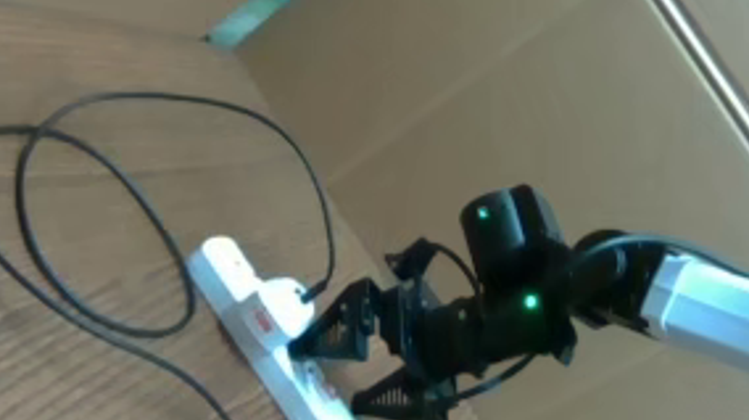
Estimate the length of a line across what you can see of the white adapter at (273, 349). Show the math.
Physical size ≈ 5.7 cm
Edge pixels: (250, 366), (307, 327)
Size in pixels = √((307 − 250)² + (366 − 327)²) = 69 px
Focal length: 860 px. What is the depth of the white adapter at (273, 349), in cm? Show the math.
Distance from the camera = focal length × physical size / size in pixels = 860 × 5.7 / 69 = 71.0 cm
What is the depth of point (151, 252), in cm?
67.3
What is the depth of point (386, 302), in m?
0.68
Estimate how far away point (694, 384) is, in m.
0.99
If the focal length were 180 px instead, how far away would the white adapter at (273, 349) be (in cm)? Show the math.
Distance from the camera = focal length × physical size / size in pixels = 180 × 5.7 / 69 = 14.9 cm
